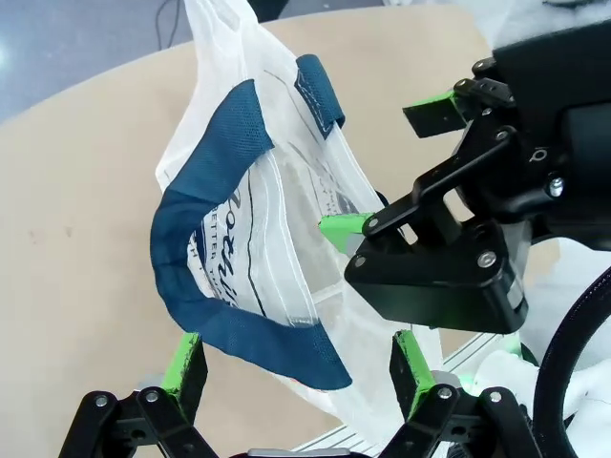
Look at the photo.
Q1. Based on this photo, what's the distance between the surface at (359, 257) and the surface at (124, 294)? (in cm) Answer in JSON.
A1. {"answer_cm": 36.5}

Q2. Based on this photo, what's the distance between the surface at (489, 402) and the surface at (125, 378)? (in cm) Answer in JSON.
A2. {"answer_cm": 43.4}

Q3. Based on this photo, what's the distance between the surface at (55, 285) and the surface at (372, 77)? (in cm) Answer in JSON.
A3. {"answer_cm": 54.3}

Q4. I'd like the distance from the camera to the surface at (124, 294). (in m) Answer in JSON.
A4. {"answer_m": 0.386}

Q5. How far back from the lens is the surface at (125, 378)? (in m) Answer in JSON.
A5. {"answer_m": 0.379}

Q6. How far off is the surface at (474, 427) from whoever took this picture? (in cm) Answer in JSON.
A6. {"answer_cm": 8.5}

